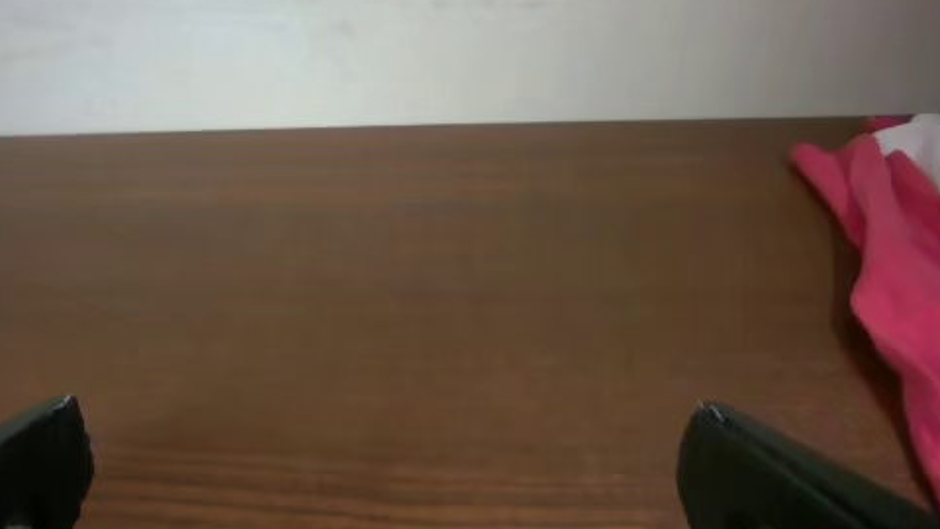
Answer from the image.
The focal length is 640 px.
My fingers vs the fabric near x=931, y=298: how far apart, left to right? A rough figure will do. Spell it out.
Right: thirty centimetres
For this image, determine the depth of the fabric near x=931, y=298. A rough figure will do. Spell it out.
Thirty-four centimetres
